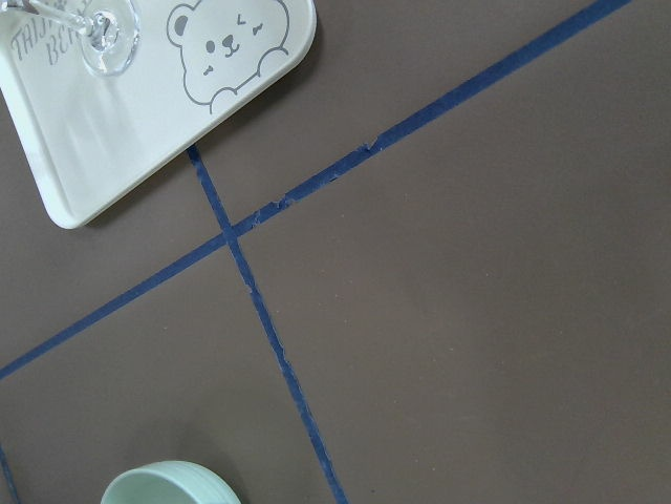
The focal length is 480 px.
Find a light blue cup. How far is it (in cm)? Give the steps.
Position in the image: (180, 485)
Opposite edges: (111, 482), (224, 482)
Size in the image = 224 - 111 = 113 px
Real size ≈ 8.8 cm
Distance from the camera = focal length * real size / size in the image = 480 * 8.8 / 113 = 37.4 cm
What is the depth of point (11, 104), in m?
0.460
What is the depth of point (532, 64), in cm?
27.6
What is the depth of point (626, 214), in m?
0.263
